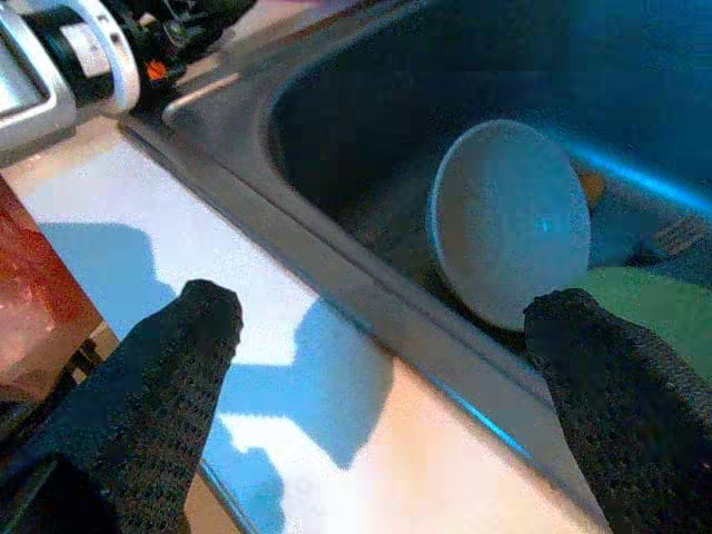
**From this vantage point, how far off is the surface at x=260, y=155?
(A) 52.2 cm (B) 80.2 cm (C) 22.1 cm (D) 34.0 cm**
C

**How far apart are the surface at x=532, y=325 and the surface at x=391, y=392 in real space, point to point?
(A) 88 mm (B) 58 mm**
B

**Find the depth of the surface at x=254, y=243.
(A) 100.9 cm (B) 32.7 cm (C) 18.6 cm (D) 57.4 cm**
C

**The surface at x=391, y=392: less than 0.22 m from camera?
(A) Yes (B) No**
A

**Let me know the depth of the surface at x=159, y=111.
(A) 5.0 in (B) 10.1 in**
B

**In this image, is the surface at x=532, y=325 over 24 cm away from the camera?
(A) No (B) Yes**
A

